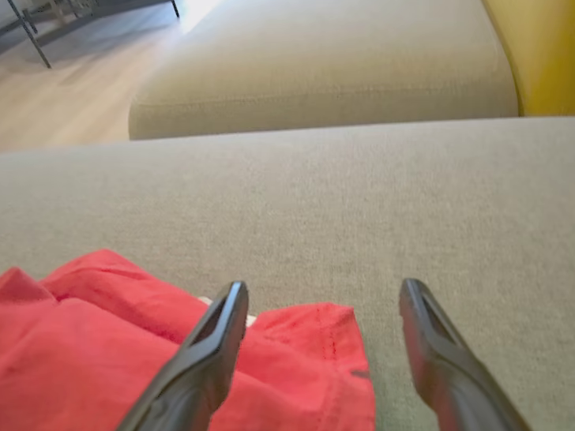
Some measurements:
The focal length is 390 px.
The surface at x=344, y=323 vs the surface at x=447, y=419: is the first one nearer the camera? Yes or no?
no
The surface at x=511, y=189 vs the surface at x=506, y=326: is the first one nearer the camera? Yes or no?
no
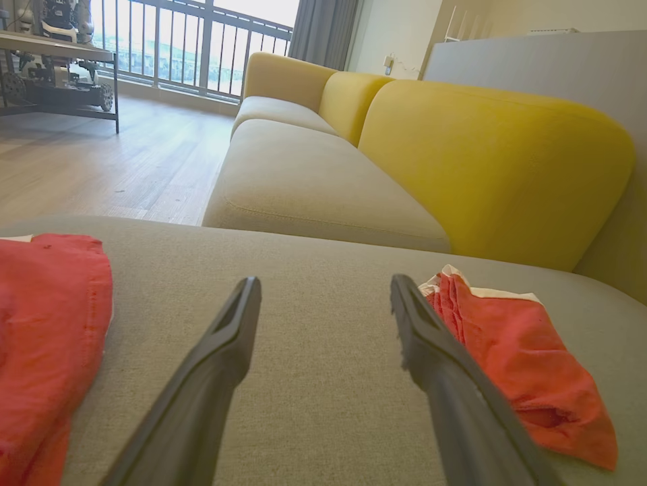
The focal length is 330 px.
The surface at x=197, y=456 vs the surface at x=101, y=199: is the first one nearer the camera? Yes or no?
yes
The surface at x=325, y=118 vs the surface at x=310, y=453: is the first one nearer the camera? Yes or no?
no
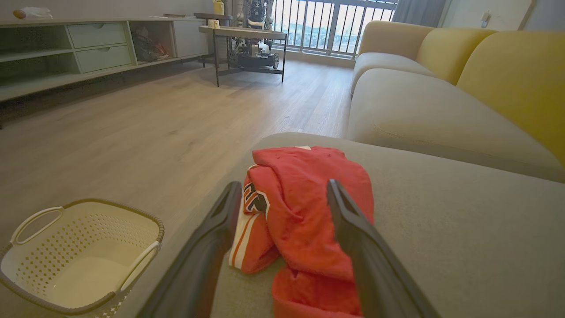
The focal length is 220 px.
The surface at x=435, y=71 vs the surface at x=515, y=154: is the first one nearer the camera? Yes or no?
no
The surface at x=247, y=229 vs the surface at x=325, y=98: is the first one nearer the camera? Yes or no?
yes
